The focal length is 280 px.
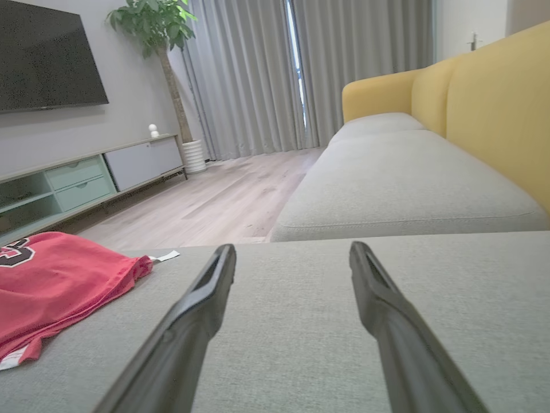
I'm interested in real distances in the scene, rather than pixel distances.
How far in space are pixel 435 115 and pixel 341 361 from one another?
1612 mm

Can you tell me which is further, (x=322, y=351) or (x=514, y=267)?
(x=514, y=267)

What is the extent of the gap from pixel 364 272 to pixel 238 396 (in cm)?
17.7

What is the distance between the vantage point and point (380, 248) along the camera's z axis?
0.378 m

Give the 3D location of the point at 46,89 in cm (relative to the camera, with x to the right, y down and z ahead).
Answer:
(-165.6, -84.7, 213.0)

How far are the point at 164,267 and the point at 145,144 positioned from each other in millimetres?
2493

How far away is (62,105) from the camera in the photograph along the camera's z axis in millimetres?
2227

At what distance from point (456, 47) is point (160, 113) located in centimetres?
292.9

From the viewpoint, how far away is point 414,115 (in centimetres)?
222.1

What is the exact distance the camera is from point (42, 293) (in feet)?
1.133

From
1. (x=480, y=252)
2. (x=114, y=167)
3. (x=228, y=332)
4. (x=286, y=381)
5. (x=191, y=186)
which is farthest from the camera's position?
(x=191, y=186)

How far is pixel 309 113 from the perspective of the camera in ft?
11.809

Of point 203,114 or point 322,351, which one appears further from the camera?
point 203,114

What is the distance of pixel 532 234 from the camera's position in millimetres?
357

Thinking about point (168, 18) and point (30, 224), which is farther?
point (168, 18)

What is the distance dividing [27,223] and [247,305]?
222.0 centimetres

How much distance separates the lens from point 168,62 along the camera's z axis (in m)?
3.207

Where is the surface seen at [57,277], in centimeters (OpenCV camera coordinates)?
(-28.5, 9.3, 36.9)

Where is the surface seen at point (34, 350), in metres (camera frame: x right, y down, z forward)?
(-0.256, 0.152, 0.291)

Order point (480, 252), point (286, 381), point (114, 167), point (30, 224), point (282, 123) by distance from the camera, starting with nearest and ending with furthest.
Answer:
point (286, 381), point (480, 252), point (30, 224), point (114, 167), point (282, 123)

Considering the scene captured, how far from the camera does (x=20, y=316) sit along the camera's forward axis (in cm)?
31.9

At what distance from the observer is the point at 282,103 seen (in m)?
3.654

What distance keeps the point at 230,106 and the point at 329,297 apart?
153.72 inches
